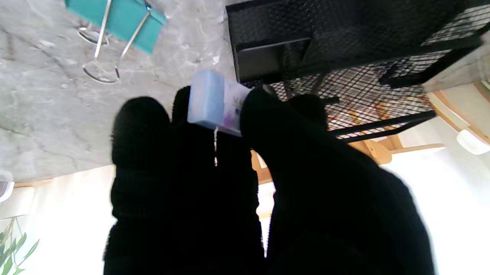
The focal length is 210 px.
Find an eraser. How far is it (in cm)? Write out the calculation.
Position in the image: (214, 101)
Opposite edges: (210, 129), (225, 77)
Span in the image = sqrt((225 - 210)^2 + (129 - 77)^2) = 54 px
True span ≈ 2.2 cm
Distance from the camera = focal length * true span / span in the image = 210 * 2.2 / 54 = 8.6 cm
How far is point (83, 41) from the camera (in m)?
0.152
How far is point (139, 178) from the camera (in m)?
0.070
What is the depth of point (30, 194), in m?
0.476
